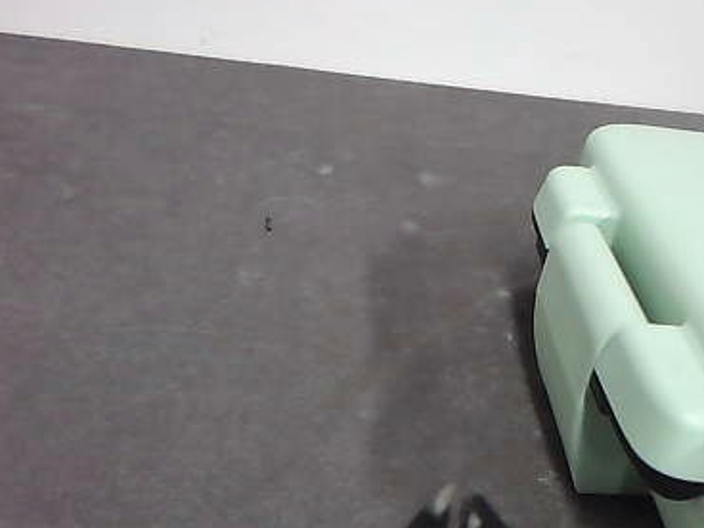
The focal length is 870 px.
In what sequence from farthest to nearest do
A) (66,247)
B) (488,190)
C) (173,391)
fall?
(488,190)
(66,247)
(173,391)

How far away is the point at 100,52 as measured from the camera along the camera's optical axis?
0.682 metres

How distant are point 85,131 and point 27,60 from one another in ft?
0.453

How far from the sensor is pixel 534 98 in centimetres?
70.2

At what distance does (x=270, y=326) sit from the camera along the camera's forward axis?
37.9 cm

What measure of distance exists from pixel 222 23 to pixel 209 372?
40.8 cm

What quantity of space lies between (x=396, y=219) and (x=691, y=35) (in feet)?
1.193

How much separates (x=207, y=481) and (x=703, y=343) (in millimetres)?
166

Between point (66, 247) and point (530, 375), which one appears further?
point (66, 247)

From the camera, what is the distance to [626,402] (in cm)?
24.1

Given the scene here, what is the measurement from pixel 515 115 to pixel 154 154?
0.913ft

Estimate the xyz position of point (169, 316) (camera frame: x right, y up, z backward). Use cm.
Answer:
(-7.6, -2.3, -37.8)

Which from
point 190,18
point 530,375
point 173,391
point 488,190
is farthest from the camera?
point 190,18

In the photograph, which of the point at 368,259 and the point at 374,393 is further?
the point at 368,259

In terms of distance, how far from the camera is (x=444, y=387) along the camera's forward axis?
0.350 metres

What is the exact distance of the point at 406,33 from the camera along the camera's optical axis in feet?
2.270

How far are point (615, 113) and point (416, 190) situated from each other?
25.8 centimetres

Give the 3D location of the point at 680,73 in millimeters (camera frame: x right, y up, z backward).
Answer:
(272, 159, -708)

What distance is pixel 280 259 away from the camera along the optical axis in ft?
1.415

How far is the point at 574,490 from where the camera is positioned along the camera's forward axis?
302 mm

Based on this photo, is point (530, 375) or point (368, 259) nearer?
point (530, 375)

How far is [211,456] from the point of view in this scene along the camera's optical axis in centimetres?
30.5

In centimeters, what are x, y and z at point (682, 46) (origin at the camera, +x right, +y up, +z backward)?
(26.9, 17.8, -69.7)
